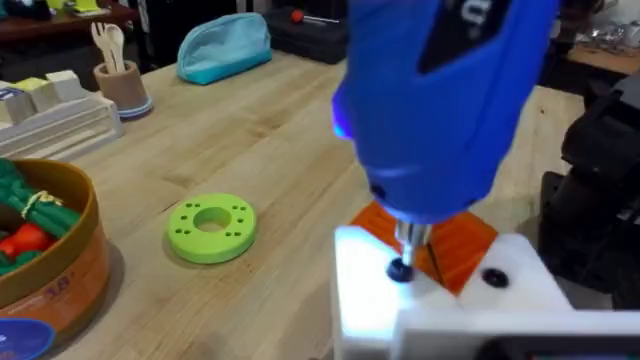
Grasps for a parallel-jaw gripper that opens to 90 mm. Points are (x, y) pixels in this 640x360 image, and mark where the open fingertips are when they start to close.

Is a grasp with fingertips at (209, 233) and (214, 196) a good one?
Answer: Yes

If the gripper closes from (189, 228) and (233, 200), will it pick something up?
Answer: No

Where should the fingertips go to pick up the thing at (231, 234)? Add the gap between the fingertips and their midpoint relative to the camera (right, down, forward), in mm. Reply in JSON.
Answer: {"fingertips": [[165, 257], [209, 230]], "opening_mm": 51, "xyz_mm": [-128, 60, 364]}

